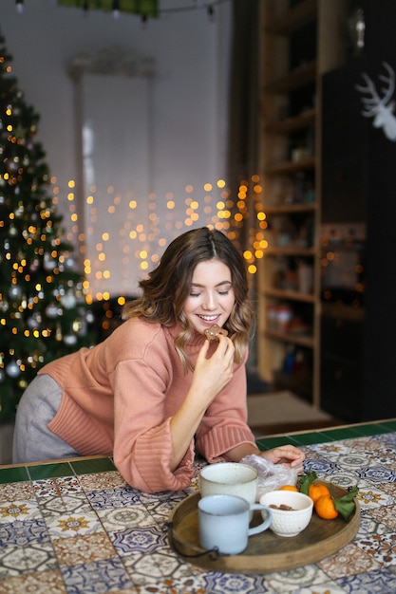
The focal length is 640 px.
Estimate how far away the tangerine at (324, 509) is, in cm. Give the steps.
Opposite edges: (326, 496), (326, 520)
True span ~ 4.5 cm
Span in pixels = 520 - 496 = 24 px
Depth = focal length * true span / span in pixels = 640 * 4.5 / 24 = 120.0 cm
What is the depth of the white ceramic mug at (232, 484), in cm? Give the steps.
Opposite edges: (199, 477), (257, 485)
True span ~ 11.2 cm
Span in pixels = sqrt((257 - 199)**2 + (485 - 477)**2) = 59 px
Depth = focal length * true span / span in pixels = 640 * 11.2 / 59 = 121.5 cm
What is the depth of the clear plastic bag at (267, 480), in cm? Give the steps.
Opposite edges: (257, 486), (299, 469)
True span ~ 9.7 cm
Span in pixels = sqrt((299 - 257)**2 + (486 - 469)**2) = 45 px
Depth = focal length * true span / span in pixels = 640 * 9.7 / 45 = 138.0 cm
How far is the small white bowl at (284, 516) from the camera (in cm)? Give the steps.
Opposite edges: (259, 502), (313, 502)
True span ~ 9.5 cm
Span in pixels = 313 - 259 = 54 px
Depth = focal length * true span / span in pixels = 640 * 9.5 / 54 = 112.6 cm
